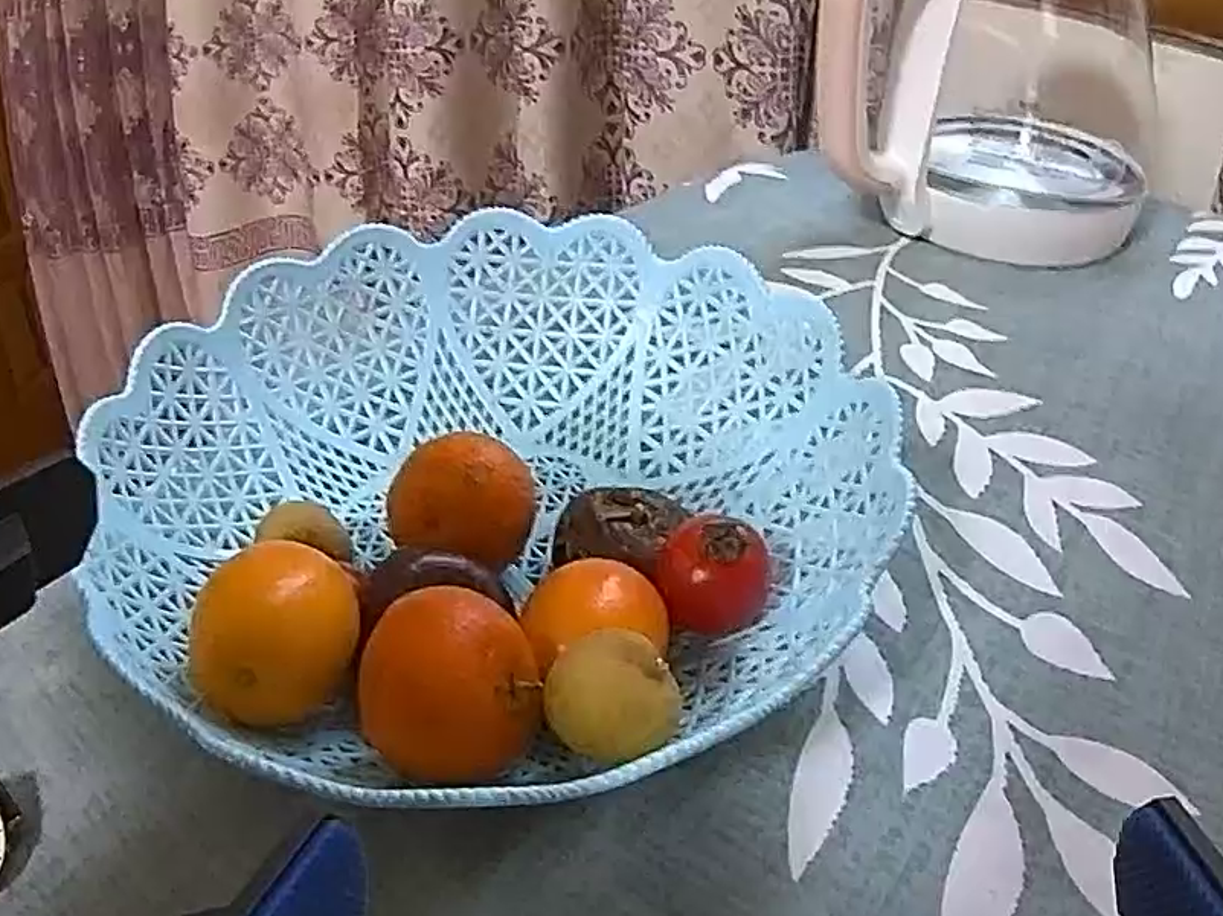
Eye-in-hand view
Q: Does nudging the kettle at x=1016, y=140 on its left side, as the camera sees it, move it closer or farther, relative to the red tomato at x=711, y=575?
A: farther
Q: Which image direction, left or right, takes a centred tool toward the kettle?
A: right
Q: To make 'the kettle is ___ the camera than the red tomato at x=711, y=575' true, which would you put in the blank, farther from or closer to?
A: farther from
